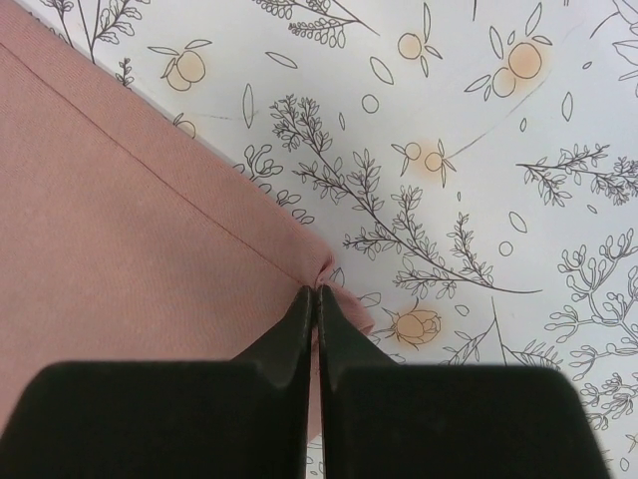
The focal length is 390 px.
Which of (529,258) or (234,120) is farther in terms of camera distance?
(529,258)

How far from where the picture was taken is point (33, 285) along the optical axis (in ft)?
0.454

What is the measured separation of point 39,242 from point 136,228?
0.033 m

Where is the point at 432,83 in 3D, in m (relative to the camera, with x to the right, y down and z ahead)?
(0.039, -0.056, 0.136)

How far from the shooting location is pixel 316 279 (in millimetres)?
150

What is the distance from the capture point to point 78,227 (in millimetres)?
135

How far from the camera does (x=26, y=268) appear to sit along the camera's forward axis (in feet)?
0.448

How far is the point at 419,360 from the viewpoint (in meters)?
0.168

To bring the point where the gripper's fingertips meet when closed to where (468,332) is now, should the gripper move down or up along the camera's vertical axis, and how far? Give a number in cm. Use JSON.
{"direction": "down", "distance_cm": 1.9}

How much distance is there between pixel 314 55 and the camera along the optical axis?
13.0 cm

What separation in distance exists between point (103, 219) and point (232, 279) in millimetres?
49

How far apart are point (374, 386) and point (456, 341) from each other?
0.149 meters

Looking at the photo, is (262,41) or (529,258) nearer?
(262,41)

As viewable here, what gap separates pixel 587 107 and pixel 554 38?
0.094ft

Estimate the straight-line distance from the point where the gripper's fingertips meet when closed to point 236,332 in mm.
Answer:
35

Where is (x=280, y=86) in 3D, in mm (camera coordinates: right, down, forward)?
(-13, -53, 132)

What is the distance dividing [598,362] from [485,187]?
0.105 meters

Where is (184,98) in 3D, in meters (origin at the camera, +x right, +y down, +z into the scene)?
(-0.045, -0.048, 0.130)

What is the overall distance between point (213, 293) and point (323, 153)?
66mm

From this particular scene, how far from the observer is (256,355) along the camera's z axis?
3.27 inches

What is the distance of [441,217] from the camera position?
0.494ft

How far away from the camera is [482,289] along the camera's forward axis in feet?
0.530

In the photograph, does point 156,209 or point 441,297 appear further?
point 441,297

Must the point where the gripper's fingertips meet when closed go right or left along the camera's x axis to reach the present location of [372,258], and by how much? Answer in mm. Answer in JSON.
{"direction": "right", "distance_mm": 22}

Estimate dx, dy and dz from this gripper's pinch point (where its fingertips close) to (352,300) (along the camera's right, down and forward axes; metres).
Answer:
(0.015, 0.003, 0.007)
